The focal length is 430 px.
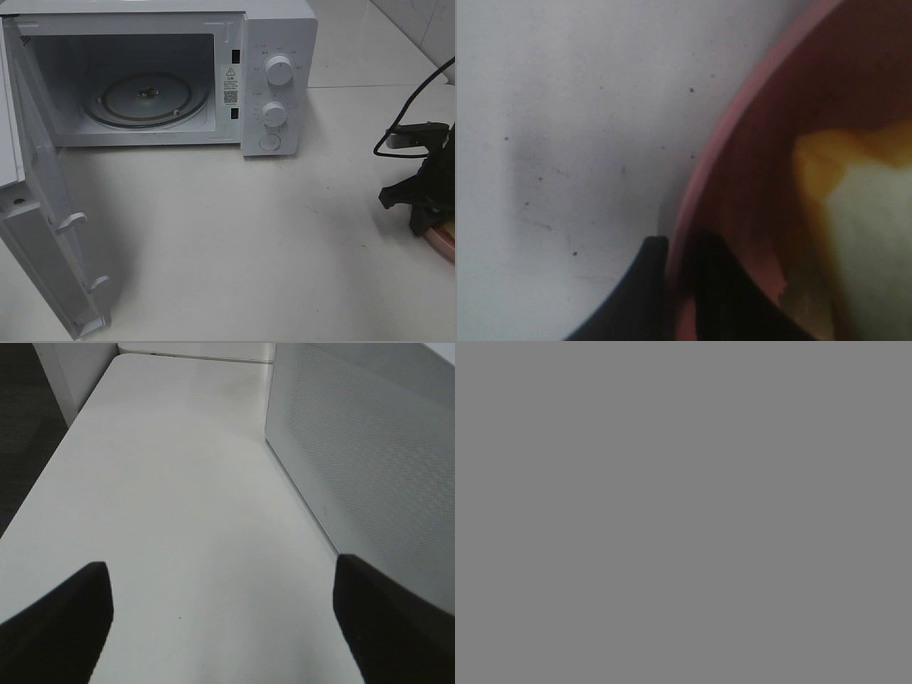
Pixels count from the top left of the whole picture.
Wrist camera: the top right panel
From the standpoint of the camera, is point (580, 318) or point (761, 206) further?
point (580, 318)

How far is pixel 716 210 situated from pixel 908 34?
0.212 feet

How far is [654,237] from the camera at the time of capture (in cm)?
11.6

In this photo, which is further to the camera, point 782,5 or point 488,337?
point 488,337

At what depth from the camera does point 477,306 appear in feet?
0.46

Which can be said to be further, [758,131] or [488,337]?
[488,337]

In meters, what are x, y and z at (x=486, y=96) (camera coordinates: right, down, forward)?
(-0.053, -0.020, 0.114)

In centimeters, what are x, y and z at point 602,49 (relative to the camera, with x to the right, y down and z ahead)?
(-2.1, -3.1, 11.0)

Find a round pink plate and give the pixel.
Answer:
(749, 114)

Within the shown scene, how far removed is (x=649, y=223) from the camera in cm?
12.8

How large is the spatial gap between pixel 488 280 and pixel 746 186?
0.09 meters

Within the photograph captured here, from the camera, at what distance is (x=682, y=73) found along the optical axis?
4.42 inches

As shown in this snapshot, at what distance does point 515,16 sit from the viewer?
0.11 meters

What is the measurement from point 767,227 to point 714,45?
5.3cm

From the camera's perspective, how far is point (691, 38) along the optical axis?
0.11m

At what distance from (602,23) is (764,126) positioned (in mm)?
49

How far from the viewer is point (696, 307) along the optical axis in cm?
11.0

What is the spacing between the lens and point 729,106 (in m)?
0.11

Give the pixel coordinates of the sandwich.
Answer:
(888, 224)
